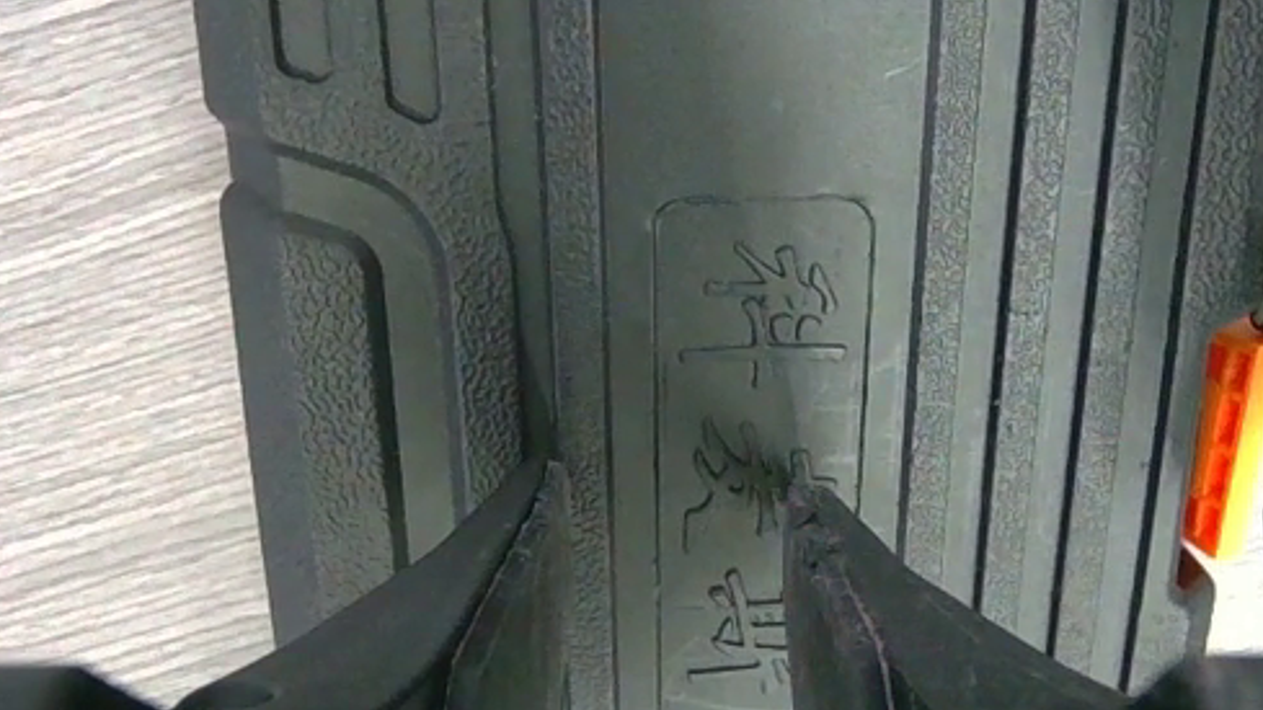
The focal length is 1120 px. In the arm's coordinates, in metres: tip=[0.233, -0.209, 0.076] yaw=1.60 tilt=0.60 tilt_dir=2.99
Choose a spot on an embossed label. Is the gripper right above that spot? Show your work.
Embossed label: at (765, 262)
Spot straight below the gripper: (675, 501)
Error right in the picture ≈ 0.012 m
Error up in the picture ≈ 0.033 m
Picture right, in the arm's axes = (cos(yaw), sin(yaw)) = (cos(1.60), sin(1.60)) = (-0.029, 1.000)
Picture up, in the arm's axes = (-sin(yaw), cos(yaw)) = (-1.000, -0.029)
Move = error right × picture right + error up × picture up = 0.012 × (-0.029, 1.000) + 0.033 × (-1.000, -0.029) = (-0.033, 0.011) m
Target = tip + move = (0.233, -0.209) + (-0.033, 0.011) = (0.200, -0.198) m
Distance to move = √((-0.033)² + 0.011²) = 0.035 m
Lined up (within 0.02 m)? 0.035 ≥ 0.02, so no
